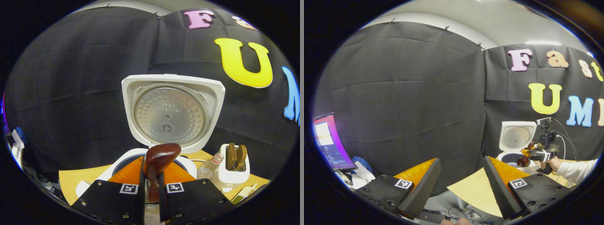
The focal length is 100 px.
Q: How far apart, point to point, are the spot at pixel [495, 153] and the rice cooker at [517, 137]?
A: Straight line: 0.711 m.
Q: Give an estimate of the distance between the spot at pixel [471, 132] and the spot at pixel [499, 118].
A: It comes to 0.393 m.
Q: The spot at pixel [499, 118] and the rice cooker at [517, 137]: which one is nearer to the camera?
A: The rice cooker at [517, 137], by the look of it.
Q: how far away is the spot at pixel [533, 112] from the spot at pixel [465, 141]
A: It's about 0.821 m.
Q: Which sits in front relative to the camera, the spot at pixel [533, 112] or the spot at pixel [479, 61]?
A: That's the spot at pixel [533, 112].
